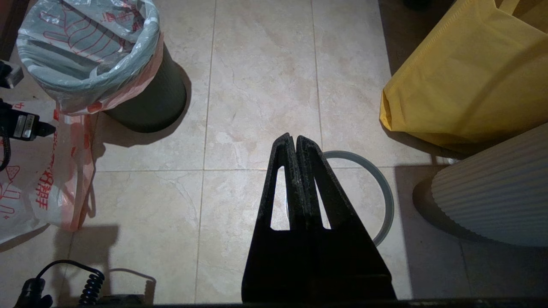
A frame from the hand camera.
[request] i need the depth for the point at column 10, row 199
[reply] 58.8 cm
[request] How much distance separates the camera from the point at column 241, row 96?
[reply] 76.0 cm
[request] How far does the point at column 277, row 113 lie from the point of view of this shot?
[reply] 74.6 cm
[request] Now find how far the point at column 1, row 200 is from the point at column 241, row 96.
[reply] 58.6 cm
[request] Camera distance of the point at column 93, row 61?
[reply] 55.5 cm
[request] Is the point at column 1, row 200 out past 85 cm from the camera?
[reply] no
